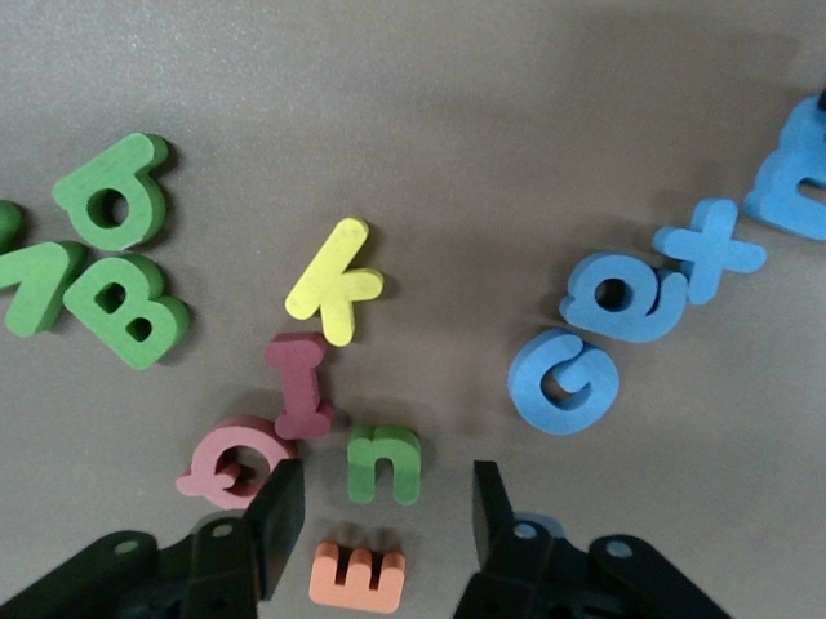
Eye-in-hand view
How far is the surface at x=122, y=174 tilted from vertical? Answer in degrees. 89
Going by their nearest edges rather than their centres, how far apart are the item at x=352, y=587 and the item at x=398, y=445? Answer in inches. 1
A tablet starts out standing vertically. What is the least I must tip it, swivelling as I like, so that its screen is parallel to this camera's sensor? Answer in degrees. 75
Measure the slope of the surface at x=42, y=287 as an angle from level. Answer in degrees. 1
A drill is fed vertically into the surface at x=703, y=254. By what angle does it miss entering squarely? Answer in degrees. 2
